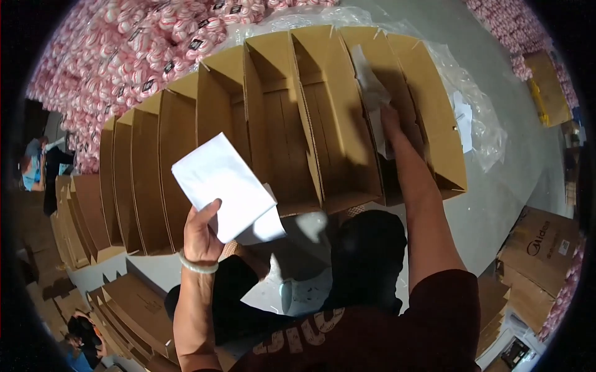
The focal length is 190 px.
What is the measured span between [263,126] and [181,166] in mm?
470

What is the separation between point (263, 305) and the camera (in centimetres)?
74.3

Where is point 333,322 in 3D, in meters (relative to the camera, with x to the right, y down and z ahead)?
(0.045, 0.189, 0.219)

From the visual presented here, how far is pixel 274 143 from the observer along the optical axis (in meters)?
0.71

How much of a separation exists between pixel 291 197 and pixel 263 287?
1.373 ft

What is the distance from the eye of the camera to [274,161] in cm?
71.2

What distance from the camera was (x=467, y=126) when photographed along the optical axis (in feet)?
2.02

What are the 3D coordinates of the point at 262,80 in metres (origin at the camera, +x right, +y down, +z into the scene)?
(-0.153, -0.431, 0.654)

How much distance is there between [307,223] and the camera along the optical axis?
0.72 metres

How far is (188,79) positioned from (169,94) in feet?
0.29

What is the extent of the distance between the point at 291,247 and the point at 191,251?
52.3cm

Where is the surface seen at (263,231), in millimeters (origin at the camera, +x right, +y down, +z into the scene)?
(-90, 100, 435)

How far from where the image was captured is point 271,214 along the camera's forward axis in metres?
0.42

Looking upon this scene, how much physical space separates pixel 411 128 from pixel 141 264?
4.102 feet

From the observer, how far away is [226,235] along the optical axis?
0.967ft

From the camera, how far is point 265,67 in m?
0.63

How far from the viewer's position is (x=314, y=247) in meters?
0.71
